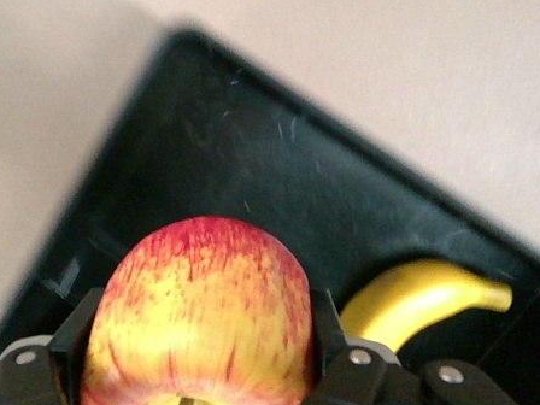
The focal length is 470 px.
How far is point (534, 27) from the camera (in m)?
0.302
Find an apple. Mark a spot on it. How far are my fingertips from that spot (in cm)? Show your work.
Where the fingertips would meet: pixel (208, 325), depth ≈ 16.4 cm
Apple: pixel (199, 317), depth ≈ 11.7 cm
Ahead = object depth − fingertip depth = 11.7 − 16.4 = -4.7 cm
Right of the fingertips ≈ 0.1 cm
Down from the fingertips ≈ -2.0 cm
Total distance = √(ahead² + right² + down²) = √((-4.7)² + 0.1² + (-2.0)²) = 5.1 cm
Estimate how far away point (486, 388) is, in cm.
9.9
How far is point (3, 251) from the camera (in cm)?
35.1
